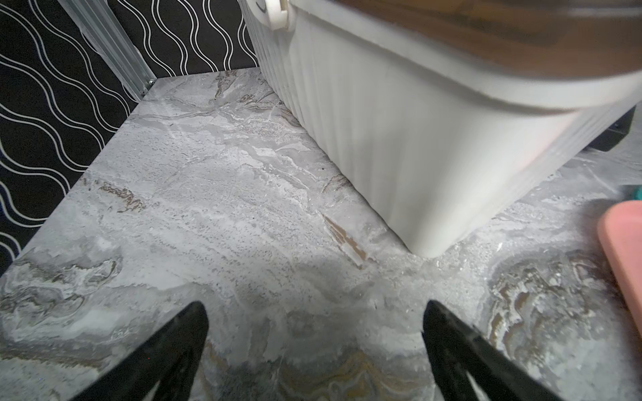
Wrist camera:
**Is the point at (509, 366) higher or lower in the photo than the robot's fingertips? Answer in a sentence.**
The point at (509, 366) is lower in the photo.

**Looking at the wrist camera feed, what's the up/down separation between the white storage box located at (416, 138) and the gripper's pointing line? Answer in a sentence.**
You need 63 mm up.

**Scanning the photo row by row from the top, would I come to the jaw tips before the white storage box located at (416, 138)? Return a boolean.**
False.

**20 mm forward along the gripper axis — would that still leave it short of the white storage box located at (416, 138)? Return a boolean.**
true

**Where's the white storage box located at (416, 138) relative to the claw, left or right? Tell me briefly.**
right

